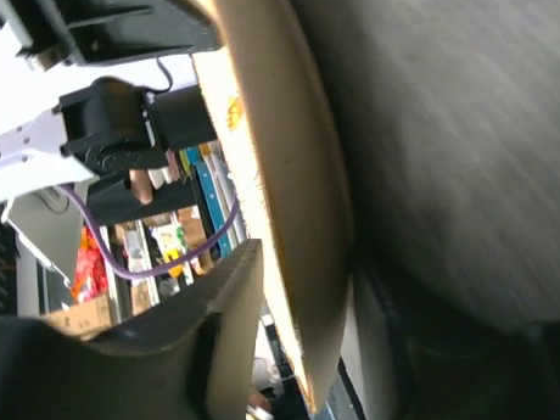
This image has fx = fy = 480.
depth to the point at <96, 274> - 382.0 centimetres
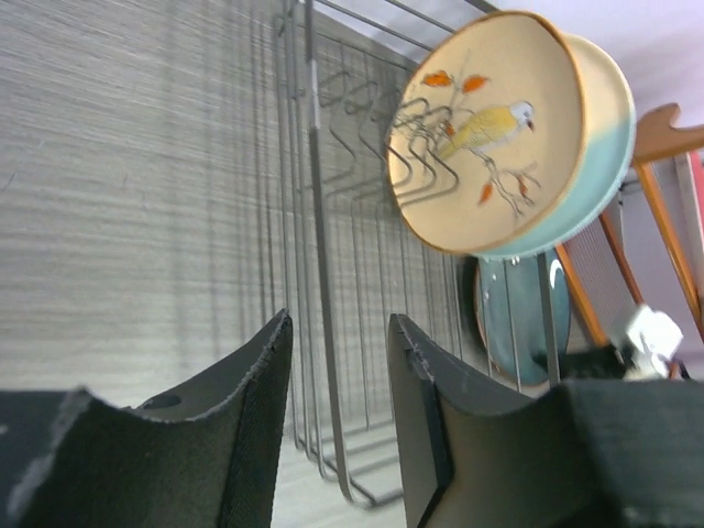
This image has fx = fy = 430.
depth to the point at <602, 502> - 3.3 centimetres
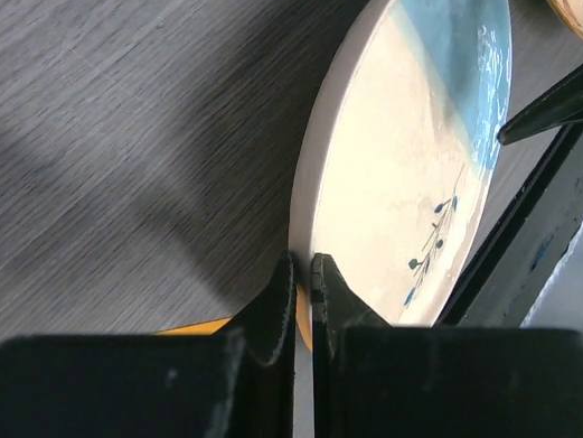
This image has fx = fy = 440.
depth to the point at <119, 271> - 16.3 centimetres
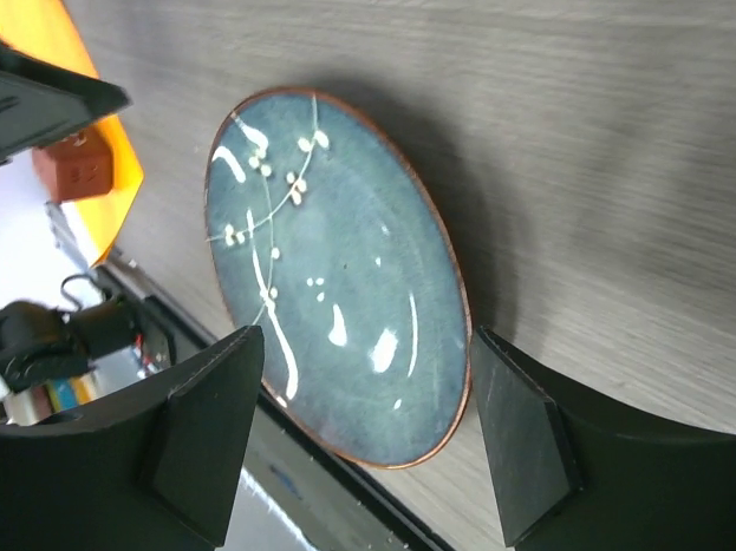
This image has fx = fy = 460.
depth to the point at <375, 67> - 20.7 centimetres
